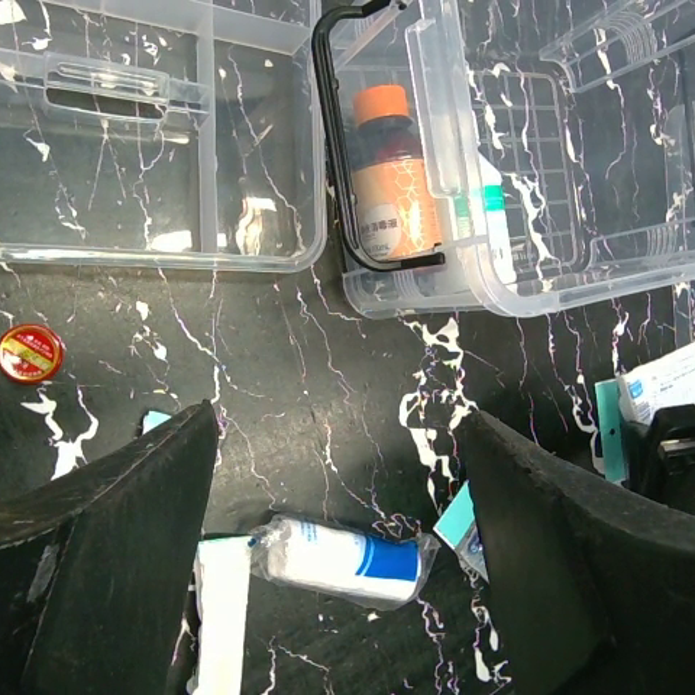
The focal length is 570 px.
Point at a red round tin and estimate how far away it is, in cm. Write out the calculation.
Location: (31, 352)
Edge pixels: (30, 325), (30, 384)
Size in the image = 384 - 325 = 59 px
Actual size ≈ 2.6 cm
Depth = focal length * actual size / size in the image = 570 * 2.6 / 59 = 25.1 cm
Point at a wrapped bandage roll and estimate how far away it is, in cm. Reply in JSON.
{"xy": [333, 562], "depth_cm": 28.6}
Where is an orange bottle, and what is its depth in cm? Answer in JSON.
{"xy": [391, 174], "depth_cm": 28.5}
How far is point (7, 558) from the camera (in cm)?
6.0
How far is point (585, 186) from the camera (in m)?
0.410
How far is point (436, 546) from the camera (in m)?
0.329
